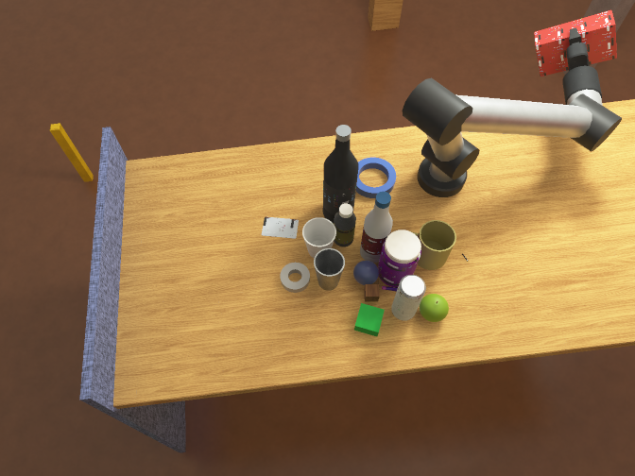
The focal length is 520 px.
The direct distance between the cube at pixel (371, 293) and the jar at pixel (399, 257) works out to 0.12 meters.
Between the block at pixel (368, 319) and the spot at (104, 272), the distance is 0.59 meters.
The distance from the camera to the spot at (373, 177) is 1.35 meters.
